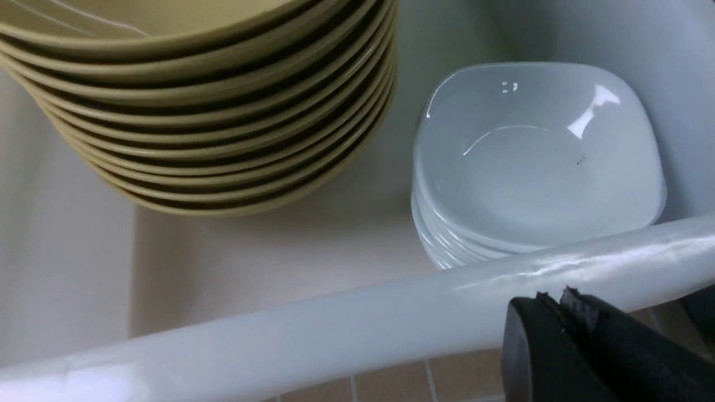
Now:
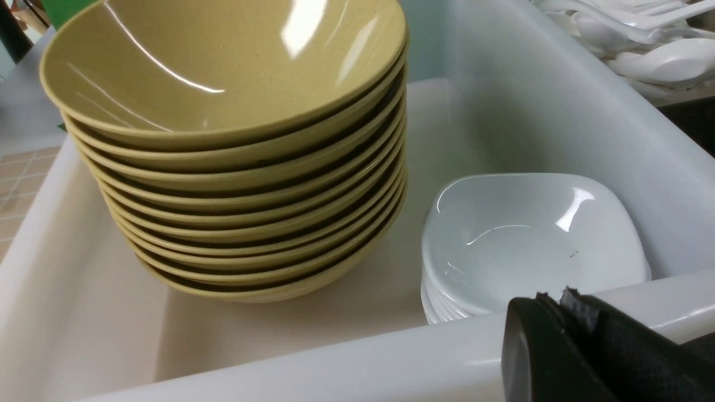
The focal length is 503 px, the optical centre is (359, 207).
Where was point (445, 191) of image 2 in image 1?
[440, 87]
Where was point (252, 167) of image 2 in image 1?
[209, 79]
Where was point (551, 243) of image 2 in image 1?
[559, 151]
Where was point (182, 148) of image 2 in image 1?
[119, 58]
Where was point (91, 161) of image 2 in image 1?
[17, 67]
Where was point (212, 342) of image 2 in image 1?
[192, 250]
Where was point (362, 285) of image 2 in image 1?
[349, 188]
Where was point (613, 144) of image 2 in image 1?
[641, 32]
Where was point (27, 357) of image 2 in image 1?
out of view
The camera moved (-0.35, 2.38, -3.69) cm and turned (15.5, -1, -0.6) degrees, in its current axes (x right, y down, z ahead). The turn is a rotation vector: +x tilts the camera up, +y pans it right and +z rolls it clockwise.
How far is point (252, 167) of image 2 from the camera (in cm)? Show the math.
Match in image 1: (209, 79)
Lens distortion: small
Corrected for the turn = (209, 79) rotated by (-15.5, 1, 0.6) degrees = (224, 217)
Parallax in y = 217 − 167 = 50 px
Pixels from centre = 217 − 207 = 10 px
Depth = (focal length × move down − pixels from centre × move ahead) / parallax = (503 × 2.38 − 10 × (-3.69)) / 50 = (1197.14 − (-36.9)) / 50 = 1234.04 / 50 = 24.7 cm
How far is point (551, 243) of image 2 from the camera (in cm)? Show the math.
Match in image 1: (559, 151)
Lens distortion: small
Corrected for the turn = (559, 151) rotated by (-15.5, 1, 0.6) degrees = (571, 290)
Parallax in y = 290 − 243 = 47 px
Pixels from centre = 290 − 207 = 83 px
Depth = (focal length × move down − pixels from centre × move ahead) / parallax = (503 × 2.38 − 83 × (-3.69)) / 47 = (1197.14 − (-306.27)) / 47 = 1503.41 / 47 = 32.0 cm
